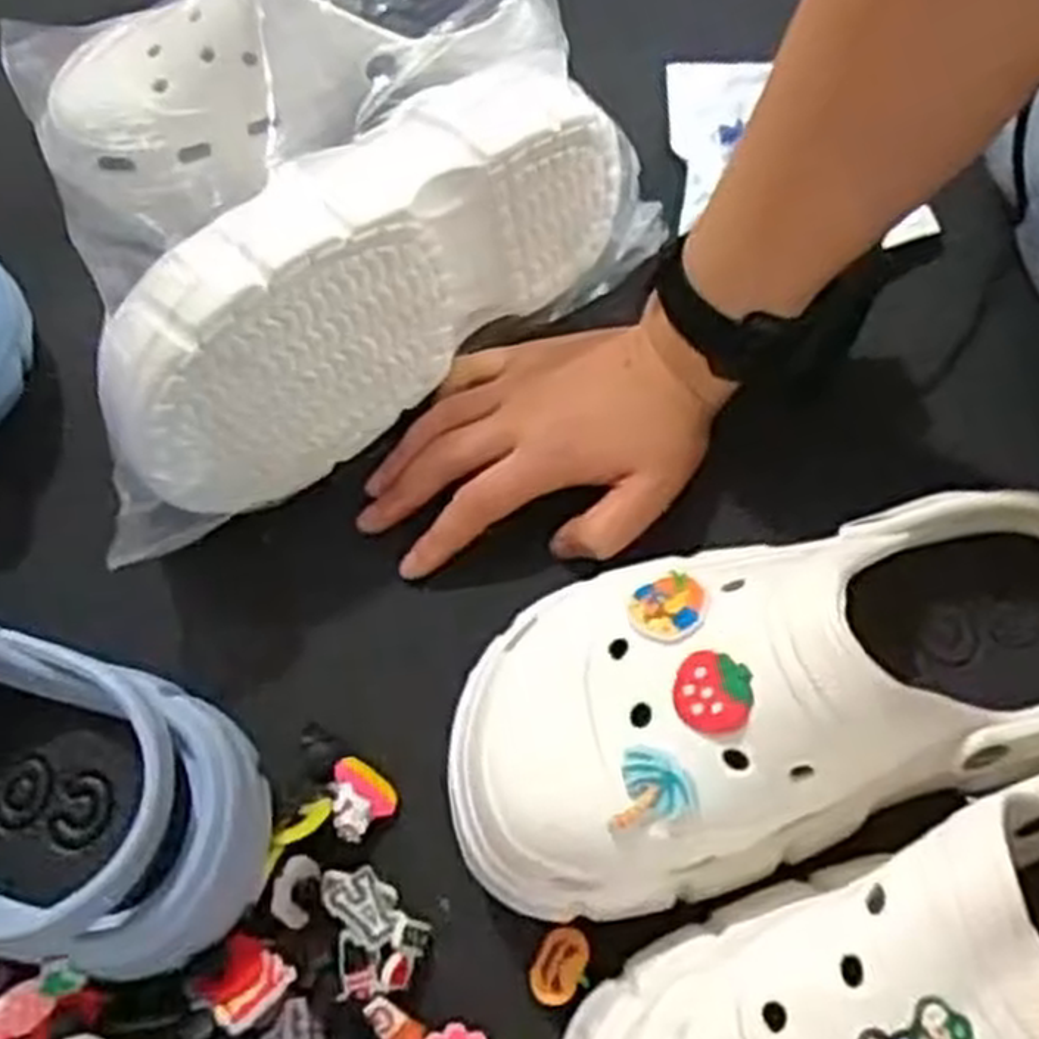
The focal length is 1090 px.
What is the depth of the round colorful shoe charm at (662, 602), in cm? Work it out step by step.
Opposite edges: (627, 607), (705, 607)
Real size ≈ 2.6 cm
Size in the image = 705 − 627 = 78 px
Distance = focal length × real size ÷ size in the image = 1090 × 2.6 ÷ 78 = 36.3 cm
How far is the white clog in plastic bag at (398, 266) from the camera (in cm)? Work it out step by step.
Opposite edges: (118, 464), (606, 113)
Real size ≈ 26.5 cm
Size in the image = √((606 − 118)² + (464 − 113)²) = 601 px
Distance = focal length × real size ÷ size in the image = 1090 × 26.5 ÷ 601 = 48.1 cm
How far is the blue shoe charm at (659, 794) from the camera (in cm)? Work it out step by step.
Opposite edges: (611, 829), (688, 771)
Real size ≈ 3.0 cm
Size in the image = √((688 − 611)² + (829 − 771)²) = 96 px
Distance = focal length × real size ÷ size in the image = 1090 × 3.0 ÷ 96 = 34.1 cm
